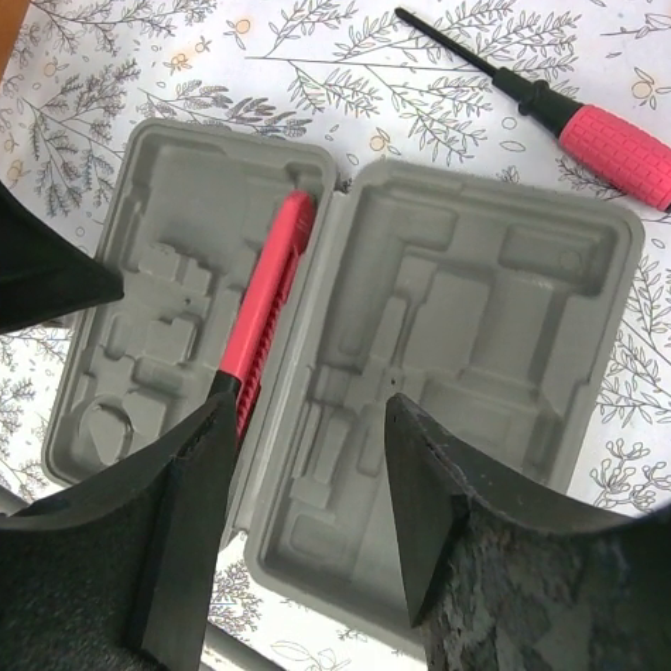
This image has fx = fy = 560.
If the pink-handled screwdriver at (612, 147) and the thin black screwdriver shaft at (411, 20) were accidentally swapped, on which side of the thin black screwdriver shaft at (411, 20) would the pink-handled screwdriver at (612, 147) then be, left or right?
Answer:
left
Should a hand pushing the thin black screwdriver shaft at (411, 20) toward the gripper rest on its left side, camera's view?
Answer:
no
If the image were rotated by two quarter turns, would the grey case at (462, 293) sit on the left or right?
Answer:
left
